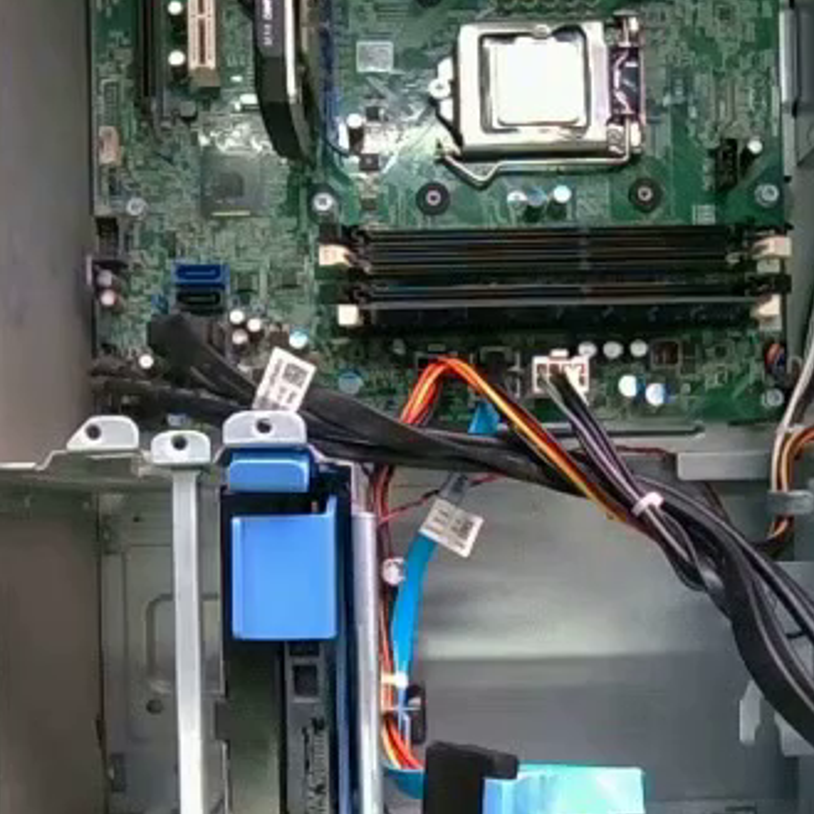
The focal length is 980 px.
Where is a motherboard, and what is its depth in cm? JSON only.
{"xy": [392, 149], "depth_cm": 34.4}
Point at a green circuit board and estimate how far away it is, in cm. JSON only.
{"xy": [194, 181], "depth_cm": 34.4}
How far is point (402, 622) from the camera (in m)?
0.299
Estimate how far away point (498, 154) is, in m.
0.342
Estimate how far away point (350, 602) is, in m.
0.219
